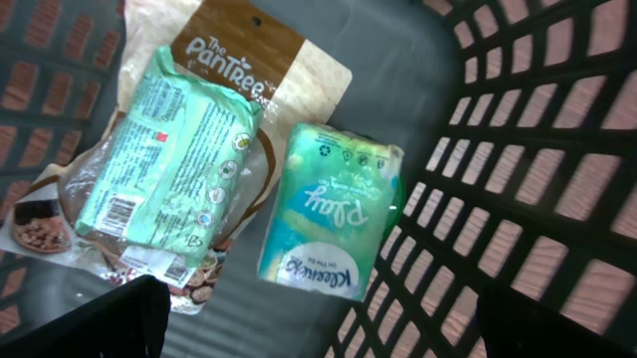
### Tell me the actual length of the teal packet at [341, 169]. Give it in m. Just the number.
0.072

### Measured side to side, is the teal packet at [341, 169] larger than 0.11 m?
No.

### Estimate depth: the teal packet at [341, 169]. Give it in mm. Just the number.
140

